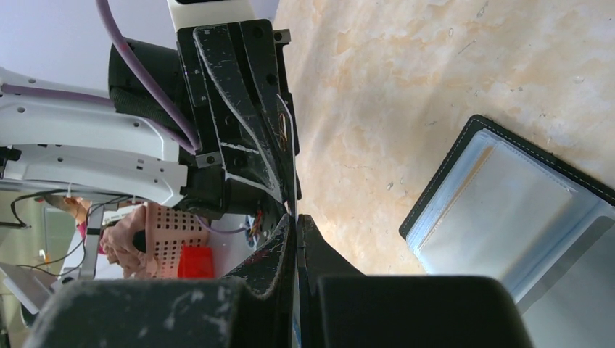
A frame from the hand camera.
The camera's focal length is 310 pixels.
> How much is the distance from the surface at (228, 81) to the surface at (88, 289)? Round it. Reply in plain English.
I'd say 0.18 meters.
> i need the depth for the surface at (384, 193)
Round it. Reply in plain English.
0.28 meters, roughly.
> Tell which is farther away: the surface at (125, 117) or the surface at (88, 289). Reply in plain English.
The surface at (125, 117) lies farther out.
